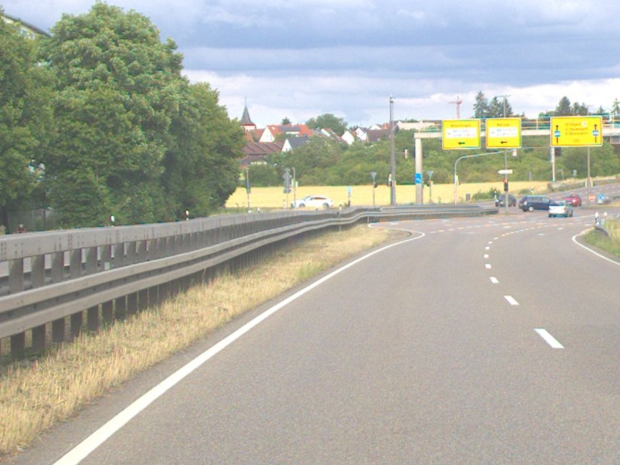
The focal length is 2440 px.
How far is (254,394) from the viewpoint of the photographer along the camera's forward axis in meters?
19.2

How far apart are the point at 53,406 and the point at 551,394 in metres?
4.42

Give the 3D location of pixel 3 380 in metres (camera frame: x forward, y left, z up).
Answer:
(19.40, 2.41, -1.16)

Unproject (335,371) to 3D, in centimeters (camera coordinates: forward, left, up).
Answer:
(2193, -23, -123)

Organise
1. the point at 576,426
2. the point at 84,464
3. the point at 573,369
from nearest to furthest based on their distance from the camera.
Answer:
1. the point at 84,464
2. the point at 576,426
3. the point at 573,369

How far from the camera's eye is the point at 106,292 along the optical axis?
23.7 meters

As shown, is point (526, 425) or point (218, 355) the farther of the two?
point (218, 355)

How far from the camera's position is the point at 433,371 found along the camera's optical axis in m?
21.9

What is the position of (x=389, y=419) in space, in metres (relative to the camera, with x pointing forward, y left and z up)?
(17.10, -0.55, -1.30)

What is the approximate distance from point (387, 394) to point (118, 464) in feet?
17.4

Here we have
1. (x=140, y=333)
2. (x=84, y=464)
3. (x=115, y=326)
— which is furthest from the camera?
(x=115, y=326)

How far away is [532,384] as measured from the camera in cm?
2013

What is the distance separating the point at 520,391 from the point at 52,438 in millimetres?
5549

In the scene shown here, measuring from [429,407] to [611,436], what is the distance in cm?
249

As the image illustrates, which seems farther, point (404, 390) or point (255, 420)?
point (404, 390)

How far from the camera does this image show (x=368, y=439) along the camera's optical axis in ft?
51.4

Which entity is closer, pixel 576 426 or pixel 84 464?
pixel 84 464

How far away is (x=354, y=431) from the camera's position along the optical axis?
53.6 feet

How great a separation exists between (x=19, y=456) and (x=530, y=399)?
18.7 ft

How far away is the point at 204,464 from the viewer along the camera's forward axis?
14.2 meters

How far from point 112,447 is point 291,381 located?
564 cm

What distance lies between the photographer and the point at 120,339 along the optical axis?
23849 mm

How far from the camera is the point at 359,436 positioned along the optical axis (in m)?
15.8
